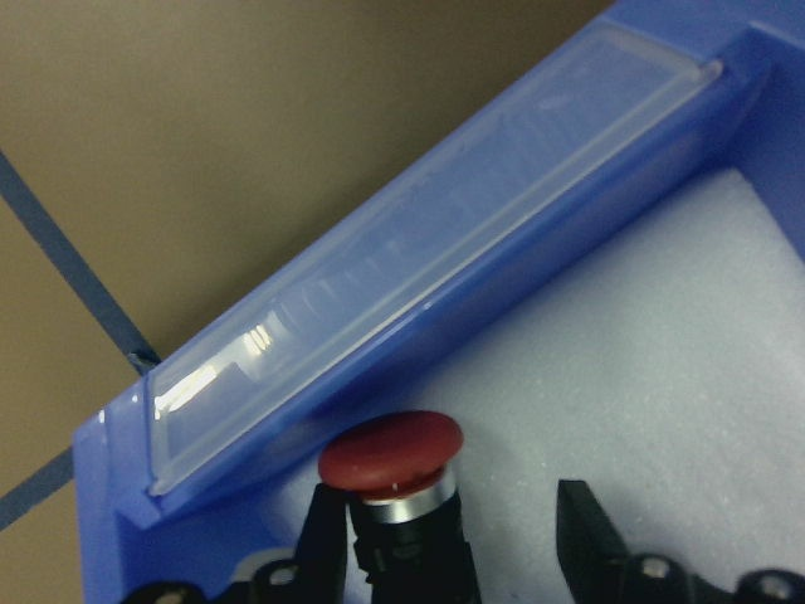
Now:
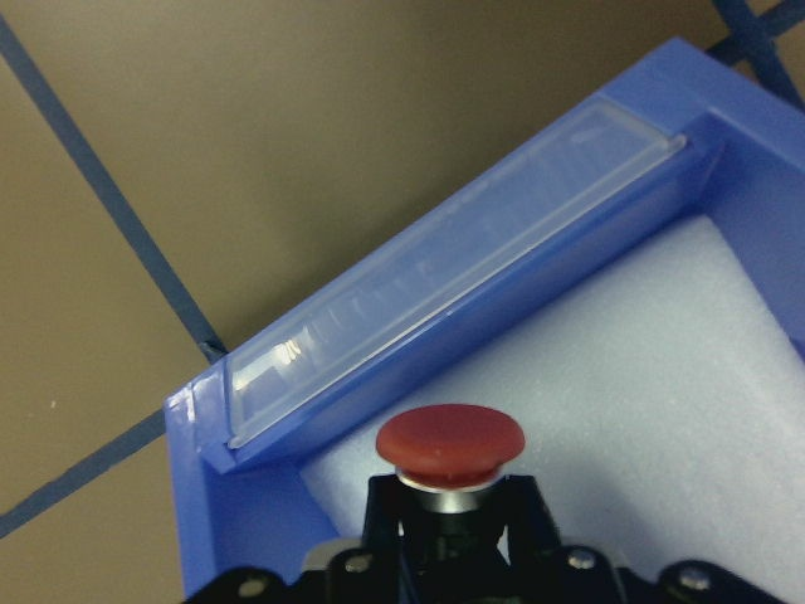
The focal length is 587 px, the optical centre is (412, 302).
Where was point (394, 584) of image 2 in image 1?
on the gripper
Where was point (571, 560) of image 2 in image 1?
on the gripper
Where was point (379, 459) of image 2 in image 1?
hidden
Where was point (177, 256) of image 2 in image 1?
[94, 251]
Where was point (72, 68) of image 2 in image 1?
out of view
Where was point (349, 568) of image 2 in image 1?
on the gripper
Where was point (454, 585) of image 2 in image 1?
out of view
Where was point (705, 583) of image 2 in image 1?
on the gripper
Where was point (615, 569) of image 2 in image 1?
on the gripper
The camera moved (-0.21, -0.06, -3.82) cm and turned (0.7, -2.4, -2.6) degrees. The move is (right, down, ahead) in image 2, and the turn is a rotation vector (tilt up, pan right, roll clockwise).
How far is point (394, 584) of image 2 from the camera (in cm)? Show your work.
In image 1: it moves with the camera, so can't triangulate
Depth by eye ≈ 10.7 cm
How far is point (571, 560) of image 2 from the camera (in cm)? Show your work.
In image 1: it moves with the camera, so can't triangulate
Depth by eye ≈ 10.9 cm
